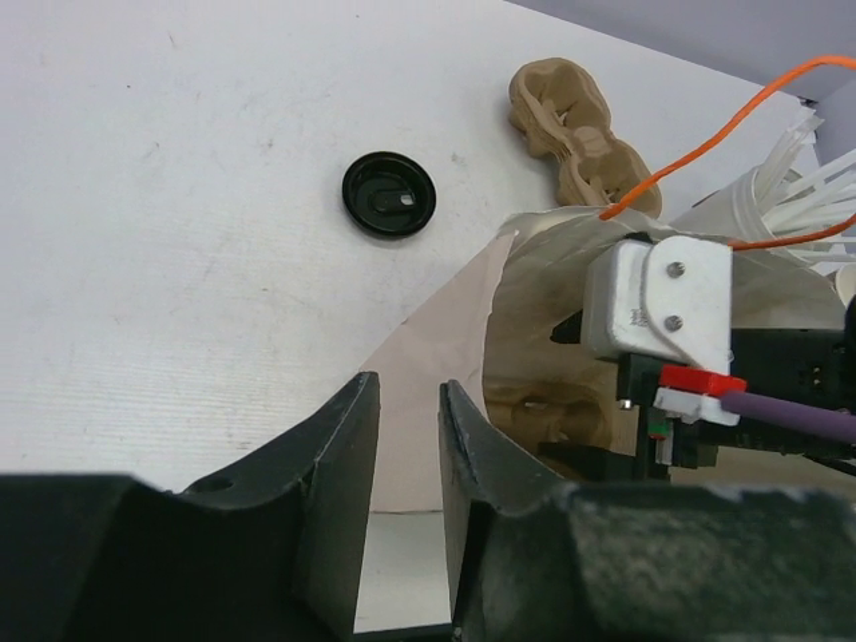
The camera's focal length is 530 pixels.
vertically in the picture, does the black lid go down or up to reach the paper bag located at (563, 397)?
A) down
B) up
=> A
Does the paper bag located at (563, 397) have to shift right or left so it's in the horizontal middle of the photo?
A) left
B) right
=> A
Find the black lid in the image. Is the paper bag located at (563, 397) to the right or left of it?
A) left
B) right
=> B
